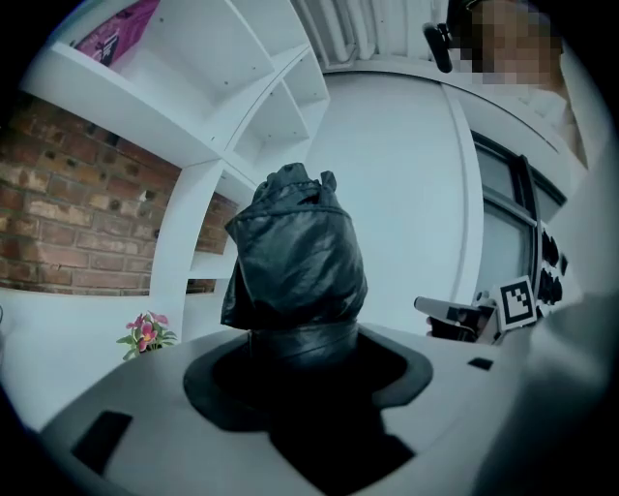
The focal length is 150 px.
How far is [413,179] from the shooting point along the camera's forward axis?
0.57 m

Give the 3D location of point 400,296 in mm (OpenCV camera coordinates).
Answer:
(373, 199, 524)

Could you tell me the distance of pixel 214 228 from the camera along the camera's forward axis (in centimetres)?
60.2

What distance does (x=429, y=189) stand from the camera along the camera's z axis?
53.8cm

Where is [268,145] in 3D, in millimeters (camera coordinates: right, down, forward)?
(-193, -483, 594)

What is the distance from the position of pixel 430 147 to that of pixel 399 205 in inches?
16.66

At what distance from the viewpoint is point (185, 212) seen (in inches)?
10.81

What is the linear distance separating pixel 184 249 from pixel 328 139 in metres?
0.89

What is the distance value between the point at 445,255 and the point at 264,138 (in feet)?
3.15

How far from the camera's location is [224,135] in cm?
24.5

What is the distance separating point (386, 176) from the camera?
0.61 metres

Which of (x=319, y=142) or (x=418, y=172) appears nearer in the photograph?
(x=418, y=172)

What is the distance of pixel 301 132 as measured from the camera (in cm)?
49.9

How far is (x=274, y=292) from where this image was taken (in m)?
0.08

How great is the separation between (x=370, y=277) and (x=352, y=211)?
0.30 m

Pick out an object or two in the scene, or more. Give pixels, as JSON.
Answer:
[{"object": "umbrella", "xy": [296, 263]}]

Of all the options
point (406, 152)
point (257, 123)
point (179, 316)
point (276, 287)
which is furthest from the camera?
point (406, 152)

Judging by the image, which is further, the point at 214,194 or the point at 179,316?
the point at 214,194
